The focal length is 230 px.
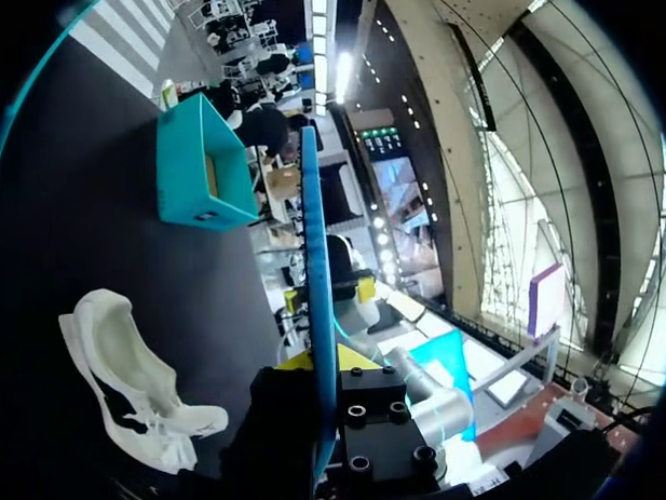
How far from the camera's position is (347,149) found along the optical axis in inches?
261.28

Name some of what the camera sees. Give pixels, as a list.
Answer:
- insole (315, 275)

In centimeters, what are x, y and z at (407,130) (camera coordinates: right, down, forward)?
(227.7, -367.4, 604.1)

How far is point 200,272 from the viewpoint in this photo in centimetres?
51.9

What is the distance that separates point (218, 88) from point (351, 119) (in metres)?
6.20

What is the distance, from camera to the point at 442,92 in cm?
466.8

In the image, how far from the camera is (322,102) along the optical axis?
20.440 feet

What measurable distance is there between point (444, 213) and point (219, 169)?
6132mm

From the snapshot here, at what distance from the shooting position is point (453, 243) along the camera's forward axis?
5315 mm

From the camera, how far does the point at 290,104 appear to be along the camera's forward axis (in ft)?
18.32

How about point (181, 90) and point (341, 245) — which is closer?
point (341, 245)

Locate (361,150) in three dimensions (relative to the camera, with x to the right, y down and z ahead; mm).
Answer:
(859, -3026, 6466)

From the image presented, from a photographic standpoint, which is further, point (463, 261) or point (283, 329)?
point (463, 261)

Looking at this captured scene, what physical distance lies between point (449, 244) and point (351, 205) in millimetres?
3097

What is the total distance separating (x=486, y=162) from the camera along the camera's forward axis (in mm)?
4780

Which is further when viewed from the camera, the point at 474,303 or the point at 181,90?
the point at 474,303

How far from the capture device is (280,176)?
206.9cm

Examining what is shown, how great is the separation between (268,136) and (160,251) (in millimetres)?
1678
